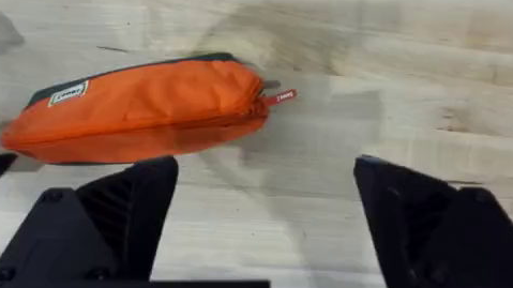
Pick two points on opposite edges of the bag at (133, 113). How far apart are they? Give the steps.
Actual size ~ 21.4 cm
Endpoints: (1, 136), (261, 92)
Size in pixels = sqrt((261 - 1)**2 + (136 - 92)**2) = 264 px
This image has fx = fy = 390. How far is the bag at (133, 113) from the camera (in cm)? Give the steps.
Depth = focal length * actual size / size in pixels = 390 * 21.4 / 264 = 31.6 cm
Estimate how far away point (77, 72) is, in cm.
39.3
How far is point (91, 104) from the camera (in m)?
0.33
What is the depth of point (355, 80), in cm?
41.7
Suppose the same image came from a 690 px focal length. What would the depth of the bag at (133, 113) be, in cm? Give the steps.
Depth = focal length * actual size / size in pixels = 690 * 21.4 / 264 = 55.9 cm
